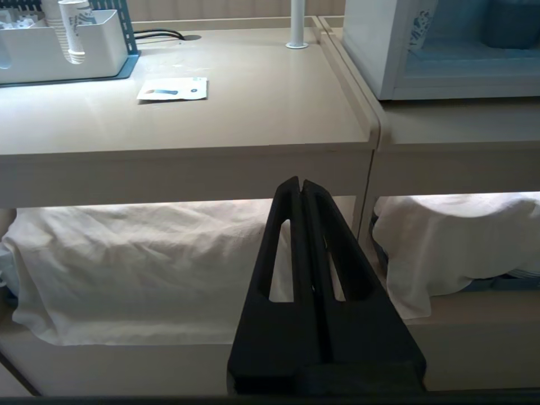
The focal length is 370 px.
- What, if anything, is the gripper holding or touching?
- Nothing visible.
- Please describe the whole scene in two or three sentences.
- Two pale surfaces stand side by side, with a white container at the upper left, a small flat white item with blue markings near it, and a white open-fronted unit at the upper right. White fabric covers items in the open spaces below. A black gripper extends into view from the bottom of the image.
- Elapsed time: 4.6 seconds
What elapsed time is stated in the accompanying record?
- The stated elapsed time is 4.6 seconds.
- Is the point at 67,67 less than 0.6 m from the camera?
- No.
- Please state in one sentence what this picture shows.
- The picture shows a black two-fingered gripper in front of pale counters, with white cloth draped in the openings beneath them.
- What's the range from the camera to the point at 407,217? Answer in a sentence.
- The estimated depth of the point at 407,217 from the camera is 0.849 m.
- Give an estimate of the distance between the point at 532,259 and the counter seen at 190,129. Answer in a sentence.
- The point at 532,259 and the counter seen at 190,129 are 0.826 m apart.
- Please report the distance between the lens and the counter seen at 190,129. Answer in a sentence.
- The estimated depth of the counter seen at 190,129 from the camera is 0.571 m.
